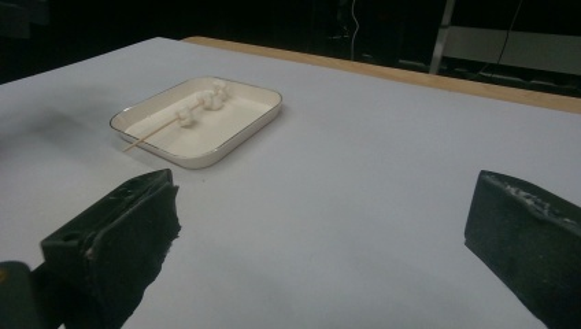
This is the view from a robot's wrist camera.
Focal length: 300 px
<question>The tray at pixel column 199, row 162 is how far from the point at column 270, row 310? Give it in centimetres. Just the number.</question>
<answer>14.5</answer>
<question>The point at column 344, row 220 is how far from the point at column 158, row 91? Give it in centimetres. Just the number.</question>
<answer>33.5</answer>
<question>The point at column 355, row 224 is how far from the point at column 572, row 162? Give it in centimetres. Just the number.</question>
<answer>20.6</answer>
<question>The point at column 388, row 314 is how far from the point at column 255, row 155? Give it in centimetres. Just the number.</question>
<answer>17.7</answer>
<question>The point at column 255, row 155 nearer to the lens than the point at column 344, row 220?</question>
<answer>no</answer>
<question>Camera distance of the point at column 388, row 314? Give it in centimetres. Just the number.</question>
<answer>16.6</answer>
